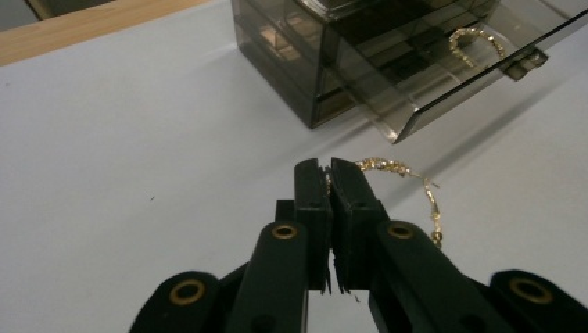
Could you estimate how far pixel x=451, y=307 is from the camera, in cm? It's about 5.0 centimetres away.
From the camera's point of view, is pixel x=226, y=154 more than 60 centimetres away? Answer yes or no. no
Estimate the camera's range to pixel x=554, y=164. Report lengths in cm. 26.2 centimetres from the camera.
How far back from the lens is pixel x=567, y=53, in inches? Roughly 13.4 inches.
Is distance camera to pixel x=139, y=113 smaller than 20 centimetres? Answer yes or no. no
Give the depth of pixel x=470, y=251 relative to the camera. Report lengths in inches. It's 8.6 inches away.
